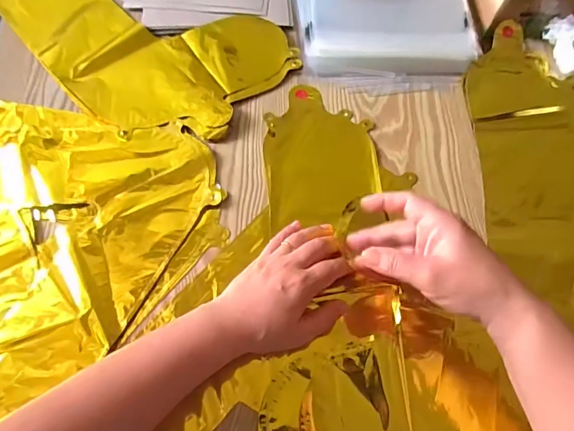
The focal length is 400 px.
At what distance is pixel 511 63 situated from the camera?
0.524m

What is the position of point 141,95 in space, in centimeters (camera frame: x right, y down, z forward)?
(-17.6, -14.3, 49.1)

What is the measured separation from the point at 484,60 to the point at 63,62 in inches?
21.03

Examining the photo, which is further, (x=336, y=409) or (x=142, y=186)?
(x=142, y=186)

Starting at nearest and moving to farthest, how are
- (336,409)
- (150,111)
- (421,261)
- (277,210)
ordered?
(421,261) < (336,409) < (277,210) < (150,111)

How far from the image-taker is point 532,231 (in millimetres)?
420

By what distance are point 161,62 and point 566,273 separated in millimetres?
525

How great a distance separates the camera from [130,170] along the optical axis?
0.441 meters

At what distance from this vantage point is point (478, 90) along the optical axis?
51.4 centimetres

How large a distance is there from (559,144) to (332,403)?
0.401 m

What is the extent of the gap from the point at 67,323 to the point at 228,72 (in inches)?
13.43

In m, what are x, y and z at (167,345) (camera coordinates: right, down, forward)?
(-0.092, 0.101, 0.303)

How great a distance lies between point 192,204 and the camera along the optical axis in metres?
0.427

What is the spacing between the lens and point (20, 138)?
18.14 inches

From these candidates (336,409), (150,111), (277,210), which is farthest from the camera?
(150,111)

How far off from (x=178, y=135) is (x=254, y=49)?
0.532 ft

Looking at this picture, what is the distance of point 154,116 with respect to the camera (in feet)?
1.568

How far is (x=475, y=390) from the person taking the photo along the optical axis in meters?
0.400

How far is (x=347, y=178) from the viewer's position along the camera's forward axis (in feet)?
1.482

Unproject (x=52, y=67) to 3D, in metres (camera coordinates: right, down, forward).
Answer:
(-0.293, -0.183, 0.513)

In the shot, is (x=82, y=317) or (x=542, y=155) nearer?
(x=82, y=317)

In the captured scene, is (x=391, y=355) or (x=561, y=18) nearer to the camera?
(x=391, y=355)

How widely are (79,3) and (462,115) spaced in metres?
0.533
